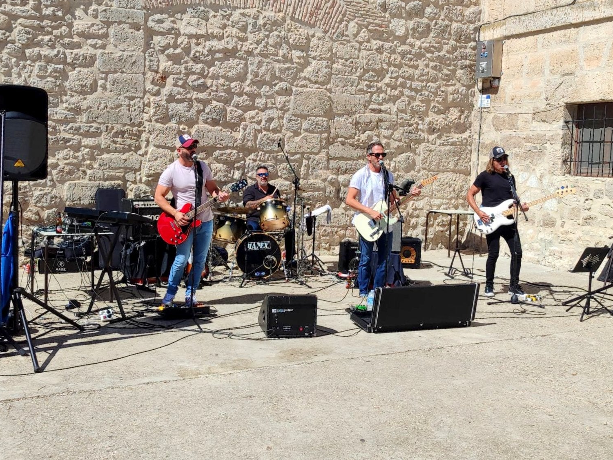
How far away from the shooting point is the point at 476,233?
37.4 feet

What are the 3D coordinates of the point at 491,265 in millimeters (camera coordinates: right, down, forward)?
(2085, 403, 7901)

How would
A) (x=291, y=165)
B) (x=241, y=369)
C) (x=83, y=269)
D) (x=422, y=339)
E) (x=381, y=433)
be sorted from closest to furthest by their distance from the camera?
1. (x=381, y=433)
2. (x=241, y=369)
3. (x=422, y=339)
4. (x=83, y=269)
5. (x=291, y=165)

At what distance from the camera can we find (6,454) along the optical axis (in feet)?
11.4

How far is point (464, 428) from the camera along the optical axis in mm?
4057

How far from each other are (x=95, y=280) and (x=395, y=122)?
524 centimetres

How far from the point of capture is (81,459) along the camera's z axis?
345 cm

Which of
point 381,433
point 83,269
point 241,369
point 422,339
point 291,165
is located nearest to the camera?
point 381,433

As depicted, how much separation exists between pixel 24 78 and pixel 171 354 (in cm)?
480

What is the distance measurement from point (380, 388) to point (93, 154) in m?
5.65

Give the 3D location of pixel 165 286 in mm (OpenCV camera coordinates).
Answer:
(-1668, 663, 8196)

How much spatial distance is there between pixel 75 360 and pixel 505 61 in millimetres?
8468

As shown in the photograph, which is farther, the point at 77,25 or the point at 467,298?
the point at 77,25

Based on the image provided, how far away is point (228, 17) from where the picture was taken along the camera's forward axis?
9497 millimetres

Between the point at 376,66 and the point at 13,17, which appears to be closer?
the point at 13,17

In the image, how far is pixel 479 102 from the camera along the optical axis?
11431 millimetres

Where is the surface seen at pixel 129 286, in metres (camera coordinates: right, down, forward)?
(-2.07, 0.66, 8.10)

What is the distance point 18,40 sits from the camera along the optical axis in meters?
8.36

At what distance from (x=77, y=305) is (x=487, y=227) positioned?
441 centimetres

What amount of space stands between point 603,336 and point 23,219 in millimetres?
6724

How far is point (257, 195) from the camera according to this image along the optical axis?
9.08 m

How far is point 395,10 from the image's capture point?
35.2ft

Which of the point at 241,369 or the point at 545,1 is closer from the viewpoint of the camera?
the point at 241,369
